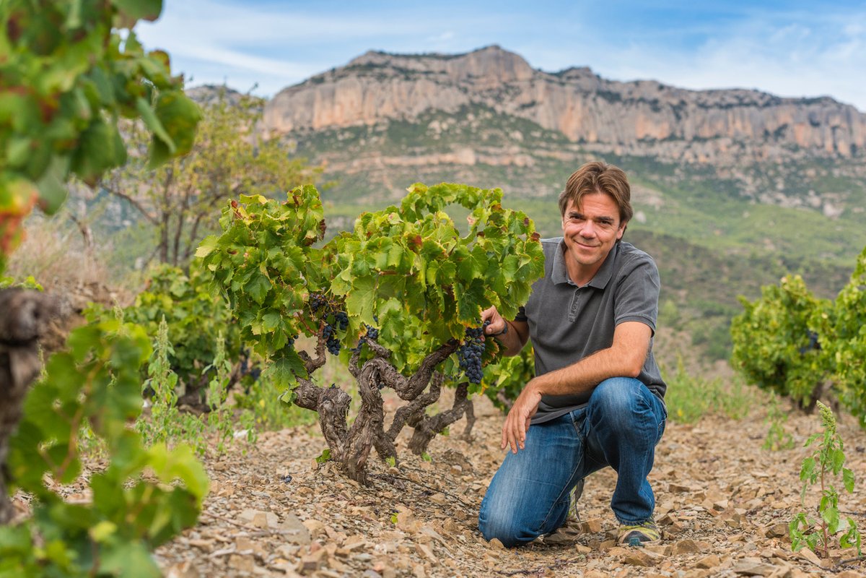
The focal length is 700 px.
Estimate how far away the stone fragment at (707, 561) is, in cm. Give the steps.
Edges: (695, 566), (719, 558)
Physical size ~ 11.0 cm
Size in the image = sqrt((719 - 695)**2 + (566 - 558)**2) = 25 px
Distance = focal length * physical size / size in the image = 700 * 11.0 / 25 = 308.0 cm
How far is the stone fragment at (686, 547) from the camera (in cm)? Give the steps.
Edges: (673, 550), (700, 548)
Physical size ~ 12.9 cm
Size in the image = sqrt((700 - 673)**2 + (550 - 548)**2) = 27 px
Distance = focal length * physical size / size in the image = 700 * 12.9 / 27 = 334.4 cm
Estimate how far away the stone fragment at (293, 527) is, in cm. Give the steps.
Edges: (285, 518), (309, 543)
Physical size ~ 12.8 cm
Size in the image = sqrt((309 - 285)**2 + (543 - 518)**2) = 35 px
Distance = focal length * physical size / size in the image = 700 * 12.8 / 35 = 256.0 cm
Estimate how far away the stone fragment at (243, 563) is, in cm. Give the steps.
Edges: (228, 563), (254, 563)
Physical size ~ 8.1 cm
Size in the image = 254 - 228 = 26 px
Distance = focal length * physical size / size in the image = 700 * 8.1 / 26 = 218.1 cm
